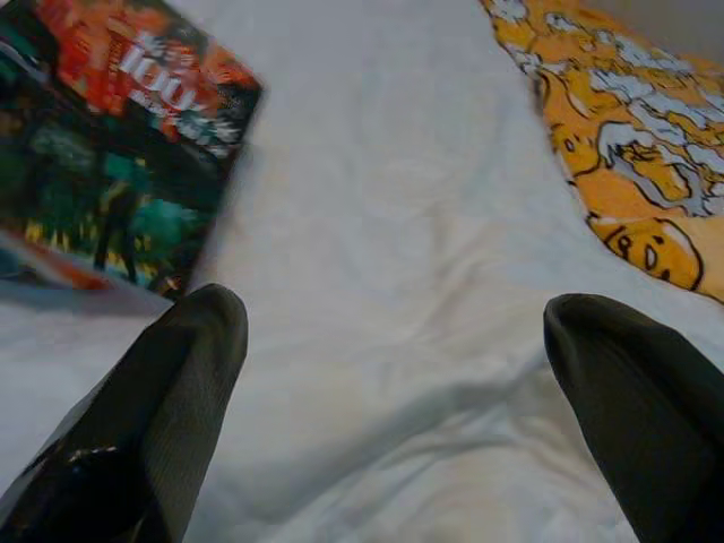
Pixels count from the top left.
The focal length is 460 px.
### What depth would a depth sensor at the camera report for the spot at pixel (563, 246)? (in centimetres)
43.9 cm

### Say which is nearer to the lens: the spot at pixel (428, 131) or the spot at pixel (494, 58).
the spot at pixel (428, 131)

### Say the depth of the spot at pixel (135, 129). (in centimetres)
25.6 cm

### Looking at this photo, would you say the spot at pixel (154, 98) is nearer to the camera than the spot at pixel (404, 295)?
yes

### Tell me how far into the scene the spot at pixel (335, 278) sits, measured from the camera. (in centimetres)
33.0 cm

